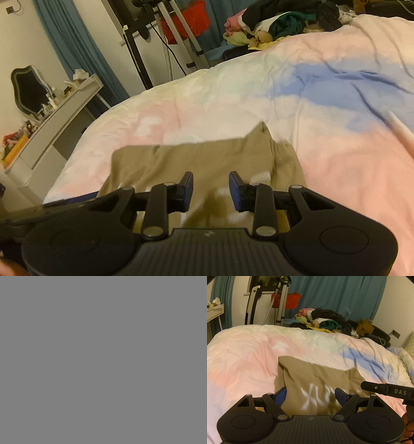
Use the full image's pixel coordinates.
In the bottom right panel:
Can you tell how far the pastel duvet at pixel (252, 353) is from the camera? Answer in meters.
About 0.276 m from the camera.
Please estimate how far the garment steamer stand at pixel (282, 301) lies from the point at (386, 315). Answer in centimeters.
About 178.7 cm, straight-line.
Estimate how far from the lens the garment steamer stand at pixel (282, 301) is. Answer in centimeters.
I'd say 76.6 cm.
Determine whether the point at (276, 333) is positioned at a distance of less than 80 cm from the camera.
yes
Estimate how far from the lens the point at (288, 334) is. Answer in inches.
16.8 in, roughly.
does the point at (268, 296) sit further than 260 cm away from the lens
no
